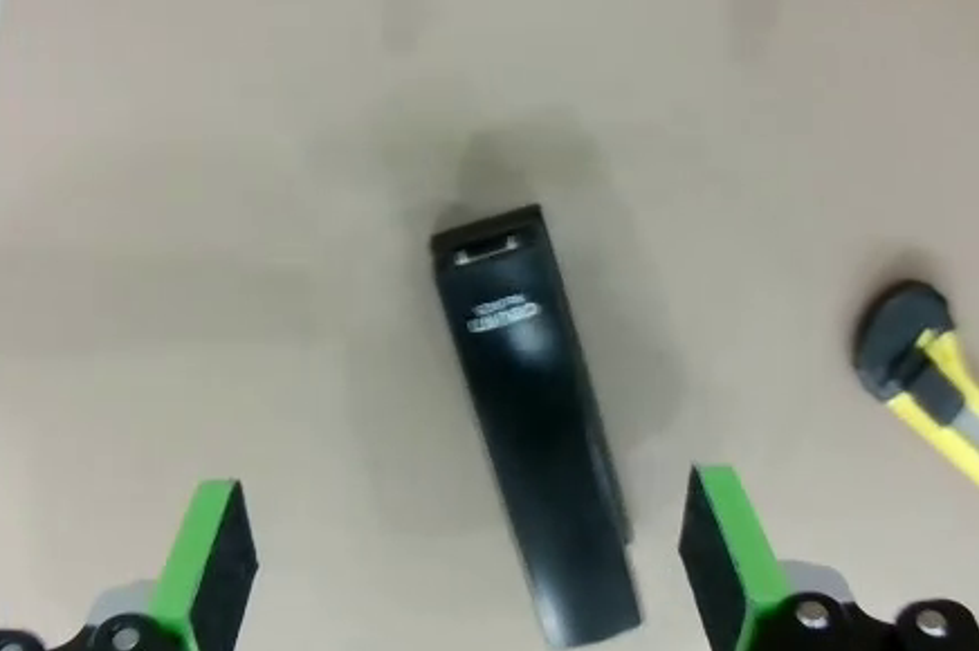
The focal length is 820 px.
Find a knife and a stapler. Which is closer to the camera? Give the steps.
Knife: at (966, 405), depth: about 23.7 cm
Stapler: at (537, 425), depth: about 20.0 cm
Compare the depths: 20.0 < 23.7
Closer to the camera: stapler
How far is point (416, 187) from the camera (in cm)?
22.5
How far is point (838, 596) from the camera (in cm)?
10.6
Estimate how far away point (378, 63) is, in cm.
21.5
